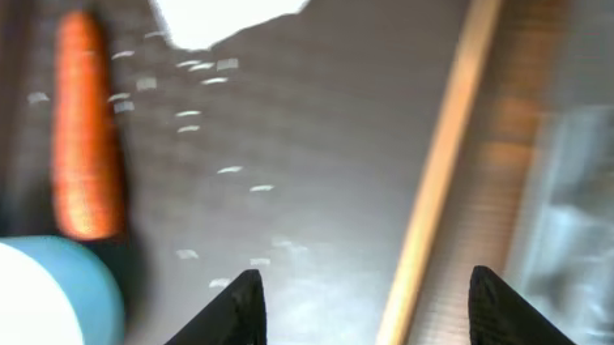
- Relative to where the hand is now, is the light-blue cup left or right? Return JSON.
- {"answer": "left"}
